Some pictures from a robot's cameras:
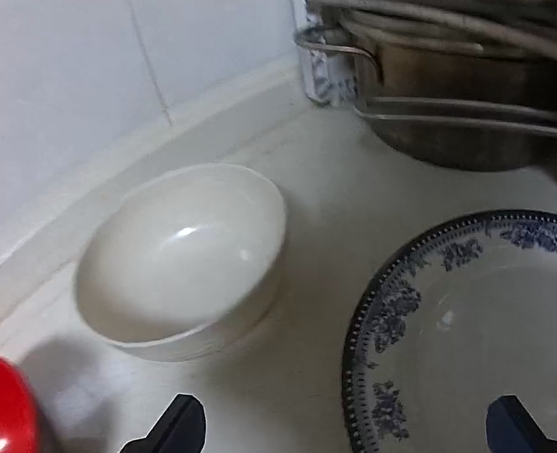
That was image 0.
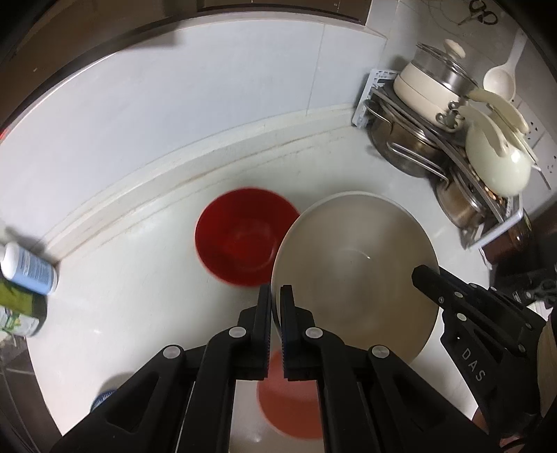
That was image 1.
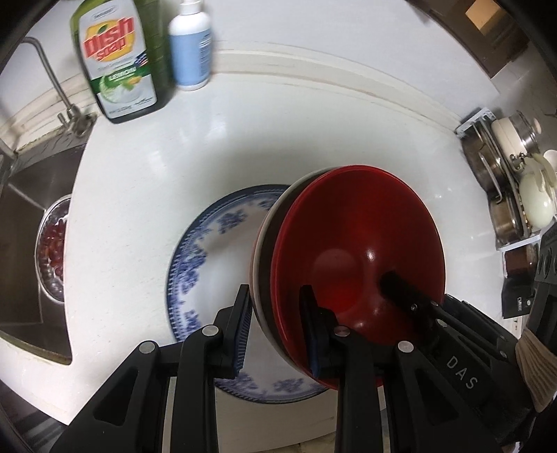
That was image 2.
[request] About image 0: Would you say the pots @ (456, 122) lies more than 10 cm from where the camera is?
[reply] Yes.
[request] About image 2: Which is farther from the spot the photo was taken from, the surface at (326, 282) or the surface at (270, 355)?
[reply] The surface at (270, 355).
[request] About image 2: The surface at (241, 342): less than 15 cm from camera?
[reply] Yes.
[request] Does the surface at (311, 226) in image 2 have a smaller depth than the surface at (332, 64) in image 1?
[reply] Yes.
